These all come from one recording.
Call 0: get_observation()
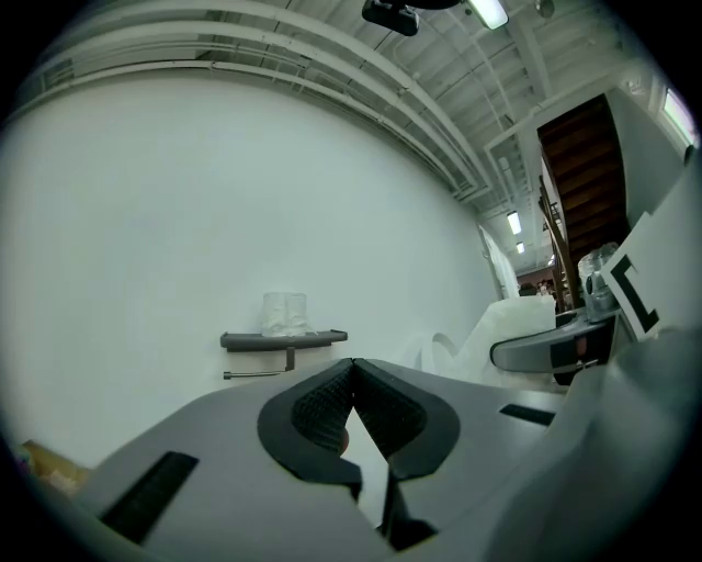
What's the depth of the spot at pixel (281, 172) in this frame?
55.5cm

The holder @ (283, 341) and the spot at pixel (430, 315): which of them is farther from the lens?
The spot at pixel (430, 315)

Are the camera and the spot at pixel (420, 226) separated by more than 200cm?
No

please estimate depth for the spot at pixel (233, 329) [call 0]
36.3cm

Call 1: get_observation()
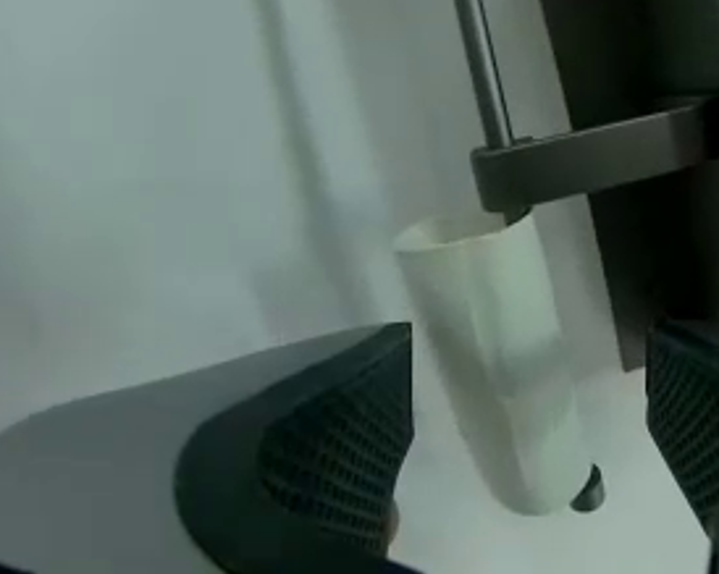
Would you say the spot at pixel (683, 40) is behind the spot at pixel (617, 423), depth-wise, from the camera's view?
No

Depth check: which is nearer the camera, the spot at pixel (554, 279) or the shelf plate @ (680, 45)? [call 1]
The shelf plate @ (680, 45)

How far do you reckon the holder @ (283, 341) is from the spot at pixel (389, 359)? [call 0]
43.4cm

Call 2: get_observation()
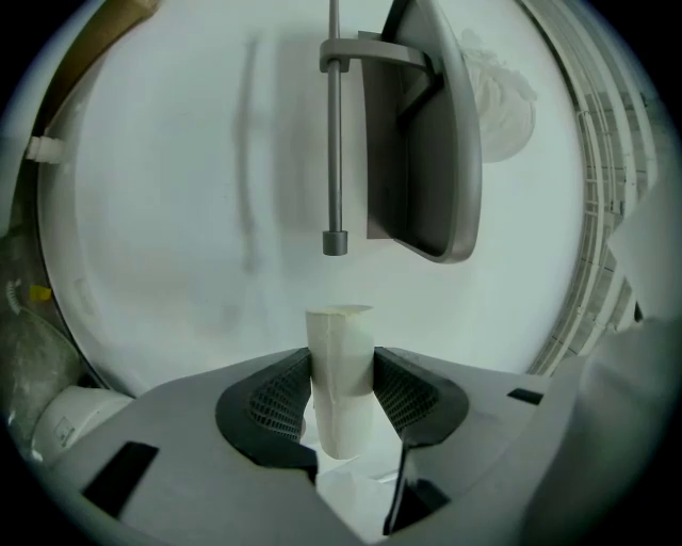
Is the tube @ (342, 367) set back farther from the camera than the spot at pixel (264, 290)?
No

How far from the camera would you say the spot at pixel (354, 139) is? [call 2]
13.9cm

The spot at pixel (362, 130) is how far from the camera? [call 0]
106.9cm

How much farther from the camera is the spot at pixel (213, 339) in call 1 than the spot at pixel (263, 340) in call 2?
4.4cm

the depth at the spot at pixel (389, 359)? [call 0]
59.9cm

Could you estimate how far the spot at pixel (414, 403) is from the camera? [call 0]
5.8cm

